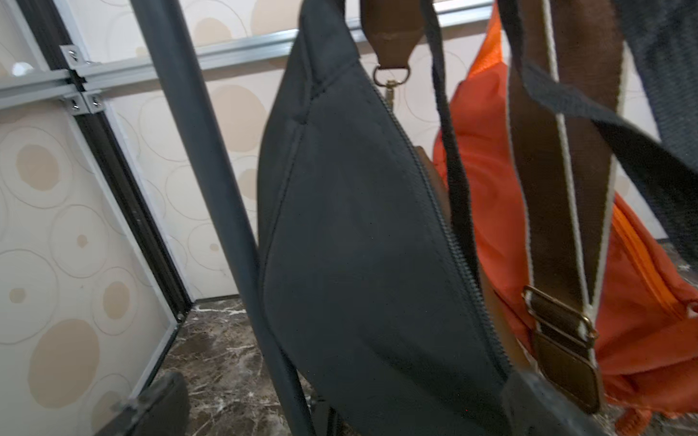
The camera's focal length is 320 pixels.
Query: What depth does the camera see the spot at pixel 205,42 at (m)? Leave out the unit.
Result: 0.475
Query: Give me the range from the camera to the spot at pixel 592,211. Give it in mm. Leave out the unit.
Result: 153
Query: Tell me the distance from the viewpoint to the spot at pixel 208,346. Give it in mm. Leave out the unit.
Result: 563
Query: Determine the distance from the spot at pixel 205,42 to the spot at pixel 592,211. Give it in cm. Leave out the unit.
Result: 52.3
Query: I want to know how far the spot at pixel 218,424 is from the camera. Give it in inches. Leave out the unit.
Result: 17.6
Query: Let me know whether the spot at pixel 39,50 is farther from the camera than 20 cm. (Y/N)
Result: Y.
